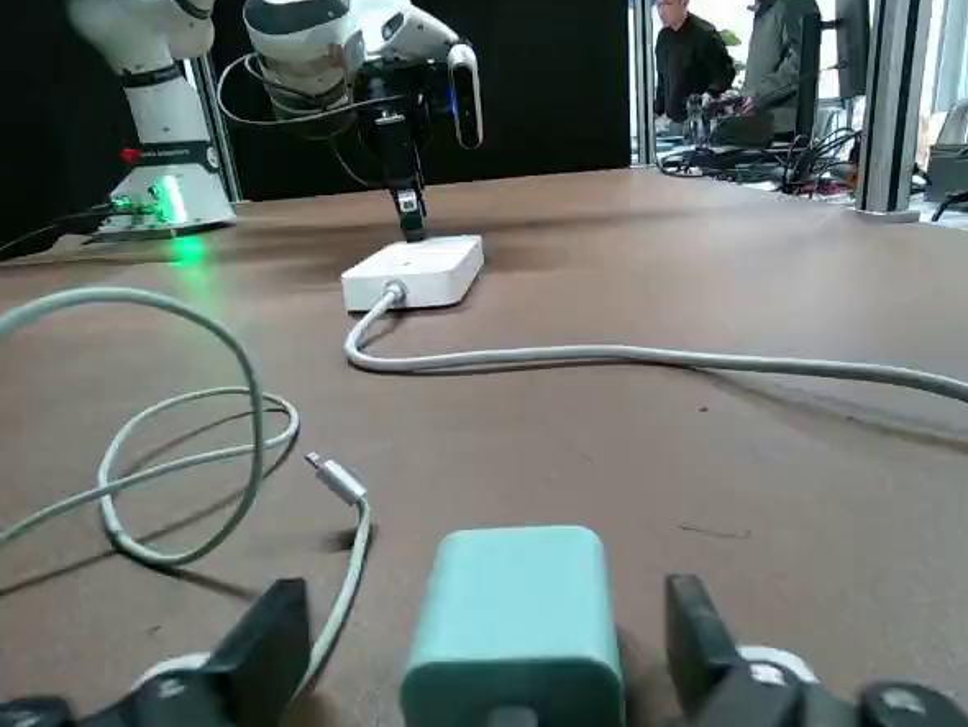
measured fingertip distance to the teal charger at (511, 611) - 29 mm
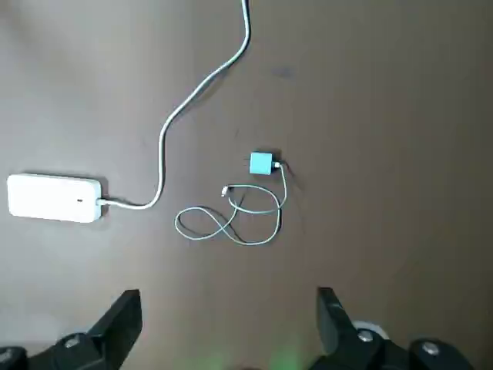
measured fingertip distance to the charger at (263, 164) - 448 mm
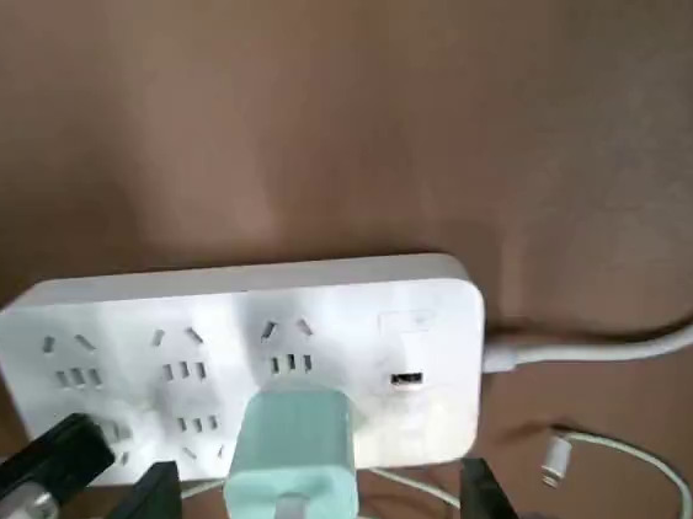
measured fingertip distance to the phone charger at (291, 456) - 11 mm
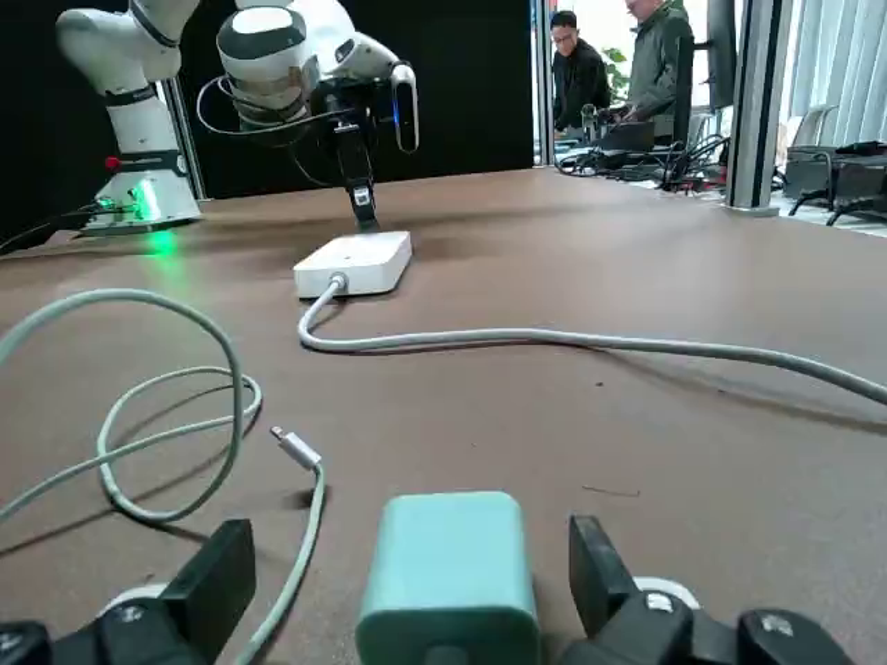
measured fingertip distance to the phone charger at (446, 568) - 26 mm
